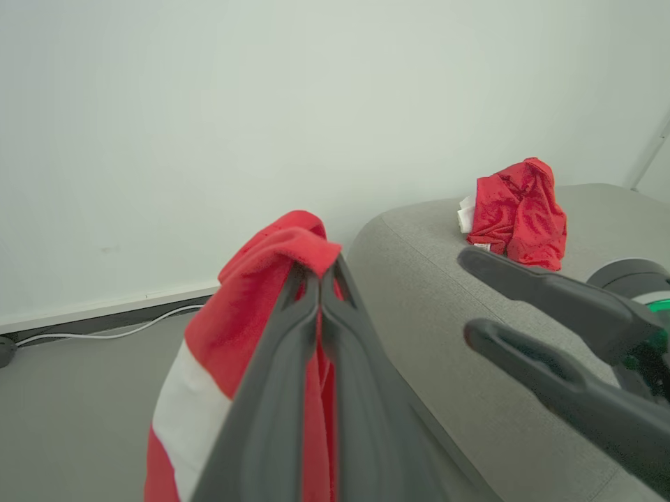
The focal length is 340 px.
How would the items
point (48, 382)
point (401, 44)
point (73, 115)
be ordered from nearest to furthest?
point (73, 115), point (48, 382), point (401, 44)

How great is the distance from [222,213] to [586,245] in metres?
0.634

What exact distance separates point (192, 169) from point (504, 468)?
613mm

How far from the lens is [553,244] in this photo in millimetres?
508

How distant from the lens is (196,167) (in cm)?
54.5

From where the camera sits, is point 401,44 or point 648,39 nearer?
point 401,44

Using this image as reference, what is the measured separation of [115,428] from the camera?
1.589 ft

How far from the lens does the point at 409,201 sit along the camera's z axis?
86.9 cm

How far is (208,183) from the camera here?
57.2cm

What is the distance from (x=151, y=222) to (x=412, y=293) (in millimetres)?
448

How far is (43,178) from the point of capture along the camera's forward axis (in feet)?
1.424

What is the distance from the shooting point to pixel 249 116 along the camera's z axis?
1.779 feet

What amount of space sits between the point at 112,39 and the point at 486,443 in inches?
27.80

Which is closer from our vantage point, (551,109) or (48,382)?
(48,382)

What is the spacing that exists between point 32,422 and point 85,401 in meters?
0.072

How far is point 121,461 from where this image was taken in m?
0.453

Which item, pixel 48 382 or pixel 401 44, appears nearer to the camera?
pixel 48 382

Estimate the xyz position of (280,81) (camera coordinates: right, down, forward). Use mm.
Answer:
(-87, -275, 536)

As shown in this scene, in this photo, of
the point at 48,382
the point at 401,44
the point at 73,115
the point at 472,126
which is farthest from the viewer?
the point at 472,126

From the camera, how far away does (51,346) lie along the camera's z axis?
0.557 m

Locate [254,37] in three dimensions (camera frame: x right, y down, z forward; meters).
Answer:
(-0.118, -0.313, 0.478)

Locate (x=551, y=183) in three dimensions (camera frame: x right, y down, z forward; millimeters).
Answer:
(303, -95, 496)

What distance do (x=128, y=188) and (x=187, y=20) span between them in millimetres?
260
